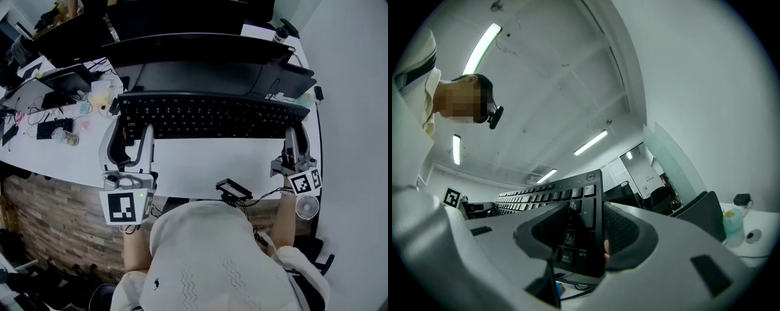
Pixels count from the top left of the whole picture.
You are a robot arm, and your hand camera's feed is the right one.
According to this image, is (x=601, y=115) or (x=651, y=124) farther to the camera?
(x=601, y=115)

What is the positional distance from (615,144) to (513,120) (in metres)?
3.115

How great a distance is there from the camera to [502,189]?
2916 mm

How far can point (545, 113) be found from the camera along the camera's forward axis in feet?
7.128

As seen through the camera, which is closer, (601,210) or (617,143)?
(601,210)

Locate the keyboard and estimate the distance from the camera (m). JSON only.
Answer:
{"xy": [538, 198], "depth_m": 0.140}

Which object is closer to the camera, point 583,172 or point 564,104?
point 564,104

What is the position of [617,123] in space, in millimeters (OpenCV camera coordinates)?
(1208, -1227, 3205)

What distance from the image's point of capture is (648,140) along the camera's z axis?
2279 millimetres

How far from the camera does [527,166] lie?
346.8 centimetres

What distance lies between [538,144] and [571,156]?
1.455 metres

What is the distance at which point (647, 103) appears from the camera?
1.604 metres

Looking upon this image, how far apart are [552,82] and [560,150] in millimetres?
2378

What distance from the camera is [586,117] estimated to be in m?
2.703

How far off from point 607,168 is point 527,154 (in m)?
2.814

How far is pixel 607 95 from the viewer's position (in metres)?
2.438

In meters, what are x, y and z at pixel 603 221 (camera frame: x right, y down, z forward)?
(0.022, 0.077, 0.095)

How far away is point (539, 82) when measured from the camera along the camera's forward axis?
1.499 metres
